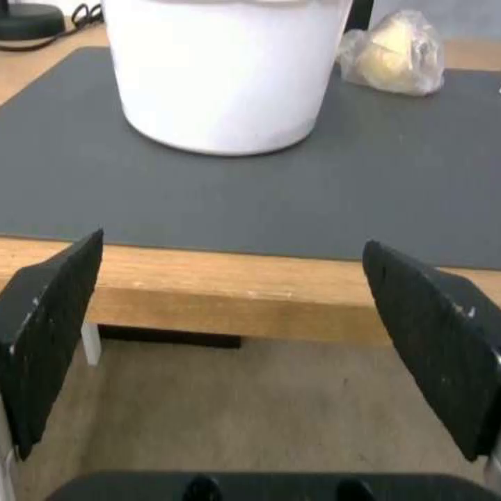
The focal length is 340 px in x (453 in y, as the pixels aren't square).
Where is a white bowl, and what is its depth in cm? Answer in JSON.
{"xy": [225, 77], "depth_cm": 22.7}
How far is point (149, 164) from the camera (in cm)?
25.1
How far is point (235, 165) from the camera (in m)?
0.258
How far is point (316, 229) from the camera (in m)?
0.207
